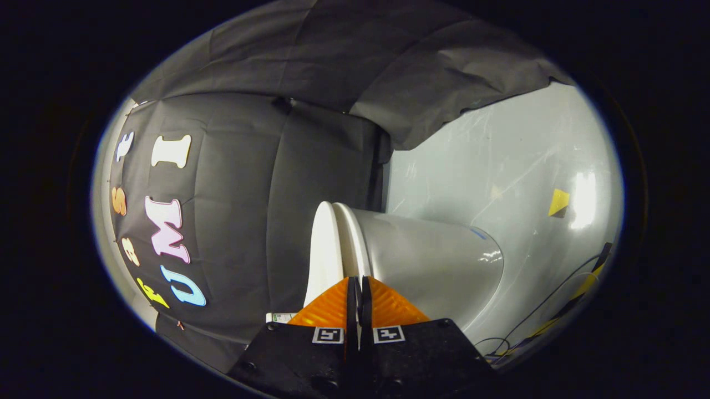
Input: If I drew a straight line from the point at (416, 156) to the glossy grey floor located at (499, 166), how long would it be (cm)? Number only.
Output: 36.1
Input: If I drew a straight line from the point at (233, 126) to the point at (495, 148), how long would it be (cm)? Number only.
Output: 84.1
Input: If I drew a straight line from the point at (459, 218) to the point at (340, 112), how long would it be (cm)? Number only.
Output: 65.5
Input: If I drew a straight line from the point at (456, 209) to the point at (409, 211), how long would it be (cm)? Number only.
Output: 22.9
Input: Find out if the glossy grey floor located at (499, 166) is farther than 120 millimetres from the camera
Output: Yes.
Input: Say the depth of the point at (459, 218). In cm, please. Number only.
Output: 39.4
